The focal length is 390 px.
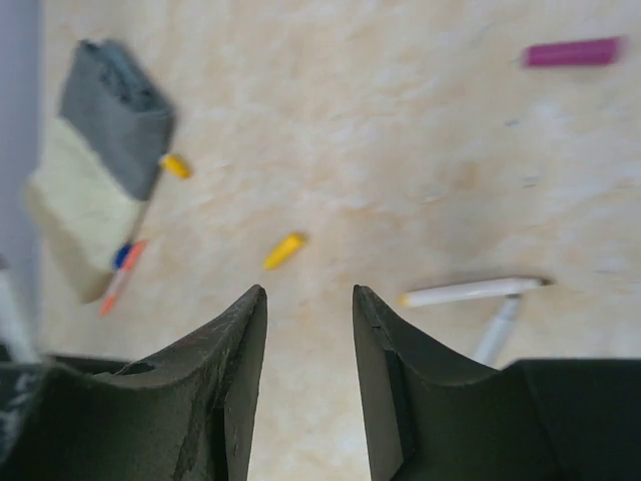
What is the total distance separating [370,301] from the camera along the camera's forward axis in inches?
4.92

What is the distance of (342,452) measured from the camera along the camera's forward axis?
290 mm

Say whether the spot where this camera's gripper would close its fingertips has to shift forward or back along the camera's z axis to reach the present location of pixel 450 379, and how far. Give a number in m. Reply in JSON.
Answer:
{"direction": "back", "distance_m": 0.083}

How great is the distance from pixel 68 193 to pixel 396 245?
438 mm

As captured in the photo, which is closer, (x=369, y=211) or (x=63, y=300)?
(x=369, y=211)

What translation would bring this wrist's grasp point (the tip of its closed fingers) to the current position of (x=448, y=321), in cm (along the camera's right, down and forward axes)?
(8.4, 2.8, 9.5)

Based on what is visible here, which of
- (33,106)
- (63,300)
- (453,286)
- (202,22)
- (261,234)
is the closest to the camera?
(453,286)

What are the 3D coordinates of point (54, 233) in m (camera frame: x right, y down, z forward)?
(-0.351, -0.013, 0.513)

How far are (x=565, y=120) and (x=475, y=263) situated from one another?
91 millimetres

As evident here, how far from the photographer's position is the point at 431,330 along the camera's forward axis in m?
0.251

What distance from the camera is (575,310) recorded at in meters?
0.205

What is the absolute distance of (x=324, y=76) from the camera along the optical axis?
302mm

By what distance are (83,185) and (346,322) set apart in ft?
1.264

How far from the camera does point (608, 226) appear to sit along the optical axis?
0.197m

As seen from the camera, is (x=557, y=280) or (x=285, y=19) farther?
(x=285, y=19)

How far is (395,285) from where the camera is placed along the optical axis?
0.266 m

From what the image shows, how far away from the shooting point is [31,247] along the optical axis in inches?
26.61

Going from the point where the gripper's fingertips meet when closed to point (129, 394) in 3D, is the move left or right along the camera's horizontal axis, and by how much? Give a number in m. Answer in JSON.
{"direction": "left", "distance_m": 0.016}

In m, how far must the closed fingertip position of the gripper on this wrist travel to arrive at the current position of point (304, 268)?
0.163

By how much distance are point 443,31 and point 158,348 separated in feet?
1.320

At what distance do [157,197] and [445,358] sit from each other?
41.3 cm

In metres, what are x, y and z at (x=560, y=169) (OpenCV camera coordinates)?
(0.129, -0.040, 0.209)

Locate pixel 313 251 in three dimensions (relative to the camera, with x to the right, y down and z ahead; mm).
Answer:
(-5, 6, 306)

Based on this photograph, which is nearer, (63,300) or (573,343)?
(573,343)

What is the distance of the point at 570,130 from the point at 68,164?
53.2cm

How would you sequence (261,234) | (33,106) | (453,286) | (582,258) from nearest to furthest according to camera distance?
(582,258) → (453,286) → (261,234) → (33,106)

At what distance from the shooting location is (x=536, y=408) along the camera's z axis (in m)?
0.034
